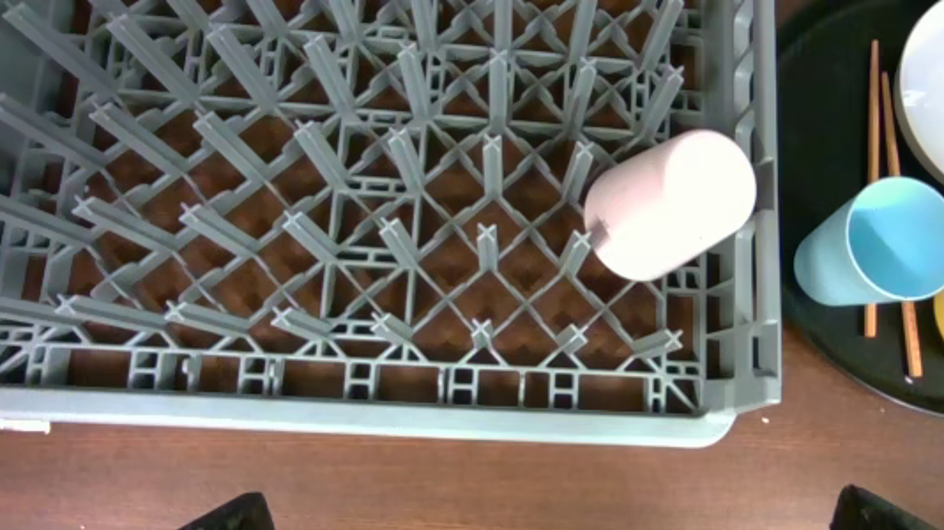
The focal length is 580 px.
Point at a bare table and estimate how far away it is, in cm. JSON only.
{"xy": [524, 514], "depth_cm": 38.5}
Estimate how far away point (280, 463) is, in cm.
37.6
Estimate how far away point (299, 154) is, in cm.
39.6
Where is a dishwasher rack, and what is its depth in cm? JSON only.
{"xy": [347, 212], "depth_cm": 39.0}
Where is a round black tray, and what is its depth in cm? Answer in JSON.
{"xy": [821, 124], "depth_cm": 44.3}
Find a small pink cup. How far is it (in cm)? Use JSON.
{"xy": [672, 204], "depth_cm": 29.2}
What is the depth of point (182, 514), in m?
0.366
